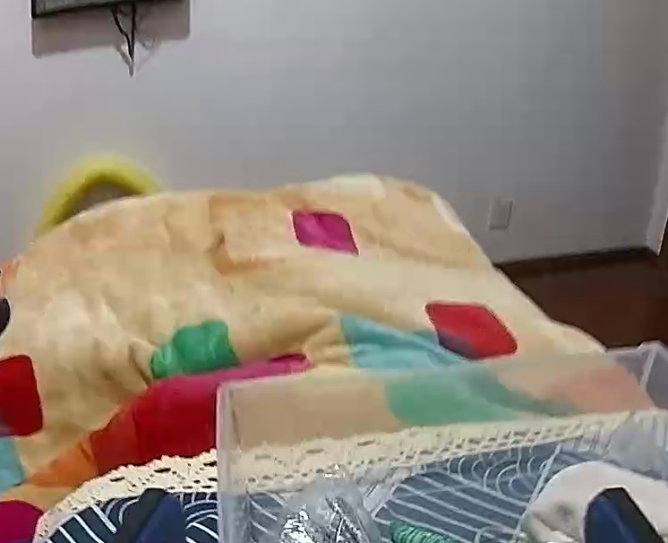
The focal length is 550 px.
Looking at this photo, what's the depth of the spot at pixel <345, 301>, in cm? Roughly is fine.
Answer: Around 60cm.
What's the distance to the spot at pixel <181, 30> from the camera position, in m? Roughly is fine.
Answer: Around 1.30m.
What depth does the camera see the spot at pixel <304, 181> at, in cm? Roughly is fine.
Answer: Around 158cm.
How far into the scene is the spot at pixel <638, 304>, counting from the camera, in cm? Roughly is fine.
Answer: Around 182cm.
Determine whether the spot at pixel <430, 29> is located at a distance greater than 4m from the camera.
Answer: No.
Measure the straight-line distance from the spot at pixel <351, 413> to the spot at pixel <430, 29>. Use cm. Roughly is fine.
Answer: Around 148cm.
